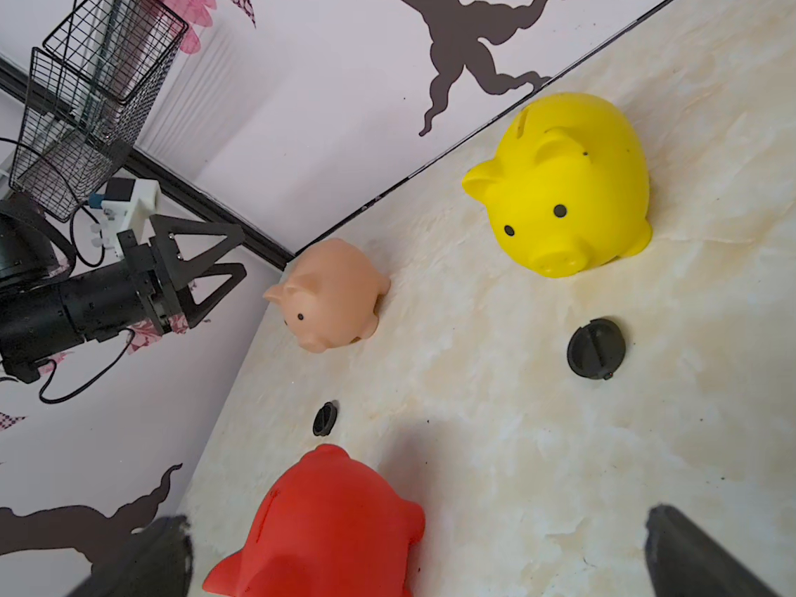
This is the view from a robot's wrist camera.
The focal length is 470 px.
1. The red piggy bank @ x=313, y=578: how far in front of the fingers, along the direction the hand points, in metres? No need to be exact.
About 0.10 metres
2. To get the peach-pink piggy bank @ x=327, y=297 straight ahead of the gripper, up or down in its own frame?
Down
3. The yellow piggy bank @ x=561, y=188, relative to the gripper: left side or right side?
Right
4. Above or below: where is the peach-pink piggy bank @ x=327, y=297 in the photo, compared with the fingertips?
Above
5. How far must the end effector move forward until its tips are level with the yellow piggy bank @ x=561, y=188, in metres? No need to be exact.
About 0.20 metres
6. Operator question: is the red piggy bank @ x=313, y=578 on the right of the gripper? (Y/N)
N
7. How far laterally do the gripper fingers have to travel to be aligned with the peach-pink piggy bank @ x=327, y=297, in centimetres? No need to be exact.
Left 10 centimetres
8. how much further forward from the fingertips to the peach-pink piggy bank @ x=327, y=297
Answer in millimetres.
About 377 millimetres
